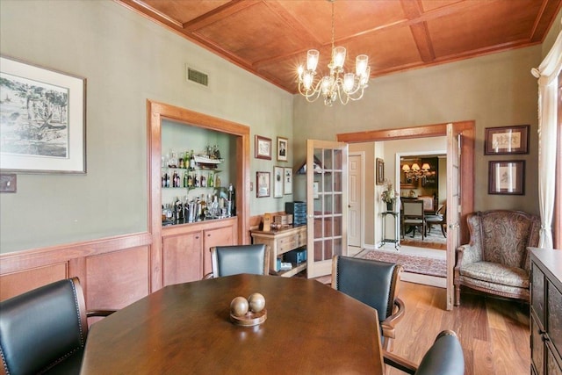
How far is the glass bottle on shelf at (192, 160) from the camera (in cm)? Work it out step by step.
Edge pixels: (191, 149), (192, 168)
Physical size: about 24.5 cm
Size in pixels = sqrt((192 - 191)^2 + (168 - 149)^2) = 19 px
Focal length: about 280 px
Distance from the camera = focal length * physical size / size in pixels = 280 * 24.5 / 19 = 361.1 cm
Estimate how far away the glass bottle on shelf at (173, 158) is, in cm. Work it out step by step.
Edge pixels: (172, 150), (172, 167)
Physical size: about 21.9 cm
Size in pixels = 167 - 150 = 17 px
Distance from the camera = focal length * physical size / size in pixels = 280 * 21.9 / 17 = 360.7 cm
